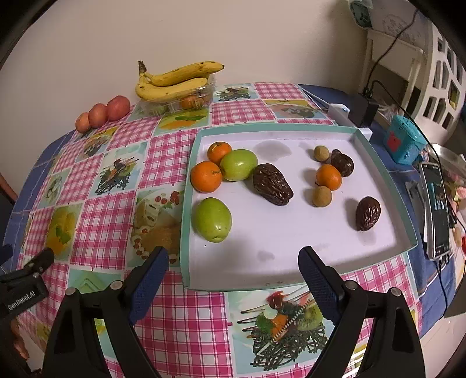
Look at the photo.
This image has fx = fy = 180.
the green fruit @ 211,217 to the white tray @ 258,256 dist (centimetres): 6.3
the green fruit @ 211,217 width (real) (centimetres): 4.2
the green fruit @ 211,217 z-depth (centimetres): 17.1
range to the white tray (centimetres): 17.8
